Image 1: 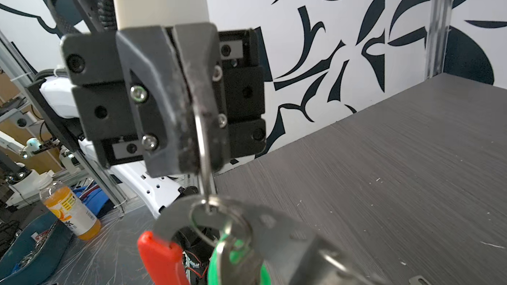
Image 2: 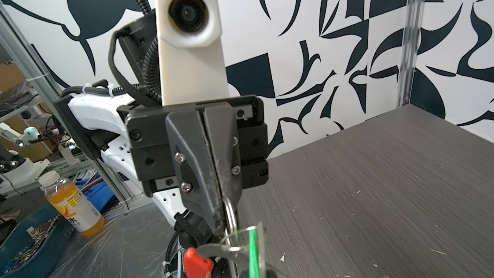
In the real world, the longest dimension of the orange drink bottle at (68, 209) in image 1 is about seventeen centimetres.
